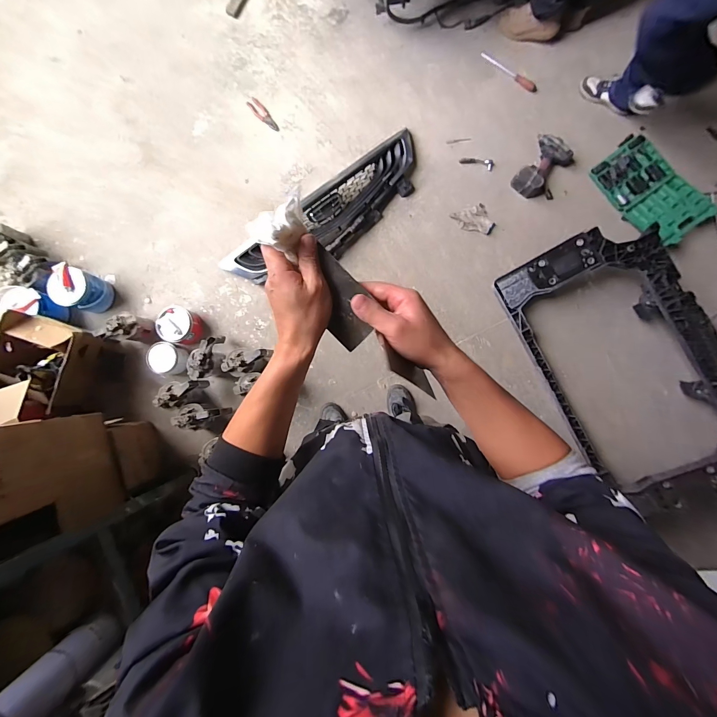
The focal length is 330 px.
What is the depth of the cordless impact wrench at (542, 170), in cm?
150.3
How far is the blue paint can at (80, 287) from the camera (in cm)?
142.5
